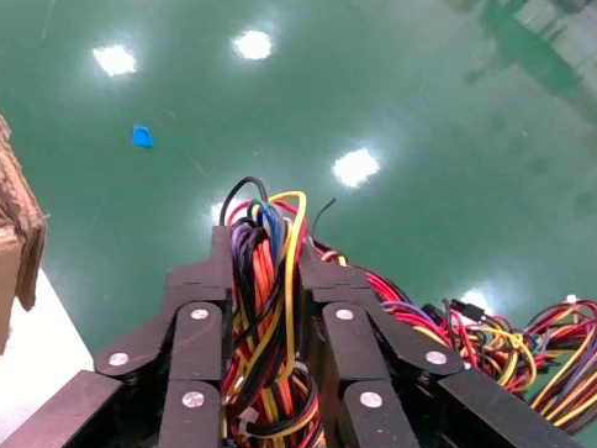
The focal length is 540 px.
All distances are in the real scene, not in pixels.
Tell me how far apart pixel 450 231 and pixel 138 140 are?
1220mm

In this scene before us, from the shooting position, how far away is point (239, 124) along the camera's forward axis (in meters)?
1.91

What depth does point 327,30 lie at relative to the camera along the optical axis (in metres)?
2.56

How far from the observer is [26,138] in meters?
1.42

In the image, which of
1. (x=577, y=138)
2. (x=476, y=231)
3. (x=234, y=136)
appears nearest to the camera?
(x=234, y=136)

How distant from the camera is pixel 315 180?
192.9 cm

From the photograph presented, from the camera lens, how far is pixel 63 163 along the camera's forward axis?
1441 mm

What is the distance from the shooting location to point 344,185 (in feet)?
6.53

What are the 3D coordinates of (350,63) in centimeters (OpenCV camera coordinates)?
(22.6, -72.3, 250.6)

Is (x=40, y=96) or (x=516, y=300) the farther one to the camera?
(x=516, y=300)

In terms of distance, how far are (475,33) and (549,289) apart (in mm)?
1773

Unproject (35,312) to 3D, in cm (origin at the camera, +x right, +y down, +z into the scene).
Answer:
(-27.4, 9.3, 52.7)

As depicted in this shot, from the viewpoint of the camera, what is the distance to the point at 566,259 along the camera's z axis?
2.42 meters

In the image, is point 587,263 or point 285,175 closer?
point 285,175

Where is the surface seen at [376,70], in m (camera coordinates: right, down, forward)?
(0.349, -0.703, 2.572)

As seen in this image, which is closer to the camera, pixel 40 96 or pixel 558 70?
pixel 40 96

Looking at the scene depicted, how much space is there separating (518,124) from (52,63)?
7.552ft

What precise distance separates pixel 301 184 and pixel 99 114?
711 millimetres

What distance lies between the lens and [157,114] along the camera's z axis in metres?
1.73

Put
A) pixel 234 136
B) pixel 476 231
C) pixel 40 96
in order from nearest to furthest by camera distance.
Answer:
pixel 40 96, pixel 234 136, pixel 476 231

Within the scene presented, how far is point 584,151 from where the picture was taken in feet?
10.25

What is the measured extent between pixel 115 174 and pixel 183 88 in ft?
1.63

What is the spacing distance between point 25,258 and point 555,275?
2342mm
